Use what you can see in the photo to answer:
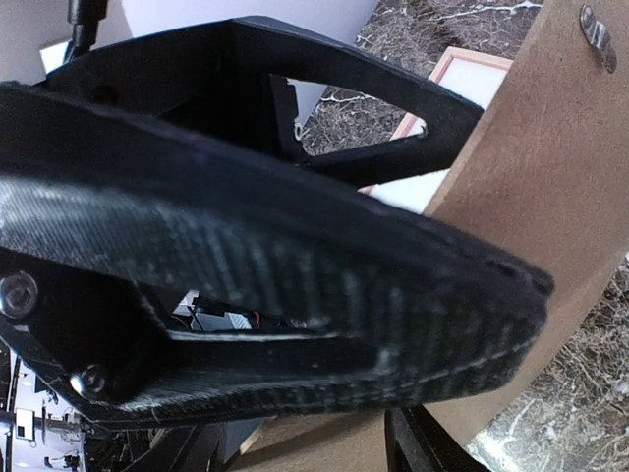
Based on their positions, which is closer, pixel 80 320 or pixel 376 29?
pixel 80 320

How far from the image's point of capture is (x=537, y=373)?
0.246 m

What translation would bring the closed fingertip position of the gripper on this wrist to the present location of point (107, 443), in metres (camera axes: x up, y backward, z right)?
(-1.905, -2.289, -1.873)

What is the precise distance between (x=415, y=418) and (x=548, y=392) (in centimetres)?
27.7

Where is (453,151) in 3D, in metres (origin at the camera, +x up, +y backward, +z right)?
(0.022, -0.079, 0.038)

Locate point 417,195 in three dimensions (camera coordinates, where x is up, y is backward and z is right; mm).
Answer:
(53, -416, 144)

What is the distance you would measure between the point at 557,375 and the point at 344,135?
19.07 inches

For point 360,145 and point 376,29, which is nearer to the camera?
point 360,145

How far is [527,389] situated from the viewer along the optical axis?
25.3 centimetres

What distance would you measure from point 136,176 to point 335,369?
1.47 inches

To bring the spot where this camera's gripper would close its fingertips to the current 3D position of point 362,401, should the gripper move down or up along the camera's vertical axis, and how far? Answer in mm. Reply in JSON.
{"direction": "up", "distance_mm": 25}

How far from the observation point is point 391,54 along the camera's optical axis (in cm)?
52.6

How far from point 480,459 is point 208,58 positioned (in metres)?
0.389

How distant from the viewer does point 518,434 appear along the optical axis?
0.243m

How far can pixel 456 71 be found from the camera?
1.316ft

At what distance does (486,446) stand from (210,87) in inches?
14.72

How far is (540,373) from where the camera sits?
0.817 feet

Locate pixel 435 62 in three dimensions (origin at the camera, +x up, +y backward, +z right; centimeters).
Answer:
(26.9, -44.6, 20.1)

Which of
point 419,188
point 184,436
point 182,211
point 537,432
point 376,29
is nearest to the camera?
point 182,211

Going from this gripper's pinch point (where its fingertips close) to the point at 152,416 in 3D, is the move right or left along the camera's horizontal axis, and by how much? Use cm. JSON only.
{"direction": "left", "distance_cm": 3.1}

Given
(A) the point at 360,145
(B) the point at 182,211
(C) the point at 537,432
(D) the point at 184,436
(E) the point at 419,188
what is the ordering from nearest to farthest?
(B) the point at 182,211 < (D) the point at 184,436 < (C) the point at 537,432 < (E) the point at 419,188 < (A) the point at 360,145

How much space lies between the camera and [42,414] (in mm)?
2078

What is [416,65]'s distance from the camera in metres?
0.477

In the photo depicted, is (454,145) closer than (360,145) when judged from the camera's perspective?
Yes

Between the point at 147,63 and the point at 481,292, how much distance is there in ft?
0.257

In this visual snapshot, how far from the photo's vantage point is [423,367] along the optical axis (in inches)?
1.71

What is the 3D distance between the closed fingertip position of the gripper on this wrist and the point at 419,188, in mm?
373
